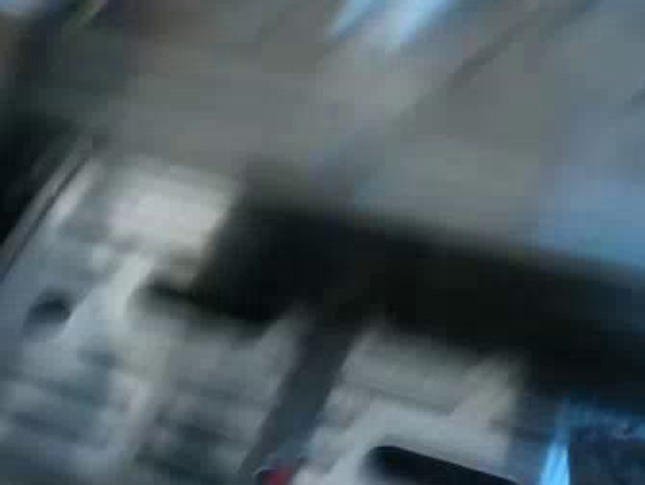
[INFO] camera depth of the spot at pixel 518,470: 376 millimetres
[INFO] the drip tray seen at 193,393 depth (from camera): 413 millimetres
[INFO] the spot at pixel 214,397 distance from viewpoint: 411 millimetres
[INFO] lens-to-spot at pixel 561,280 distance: 412 millimetres
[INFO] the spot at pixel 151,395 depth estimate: 416 millimetres
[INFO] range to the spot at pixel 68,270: 457 millimetres
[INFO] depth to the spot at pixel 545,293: 412 millimetres
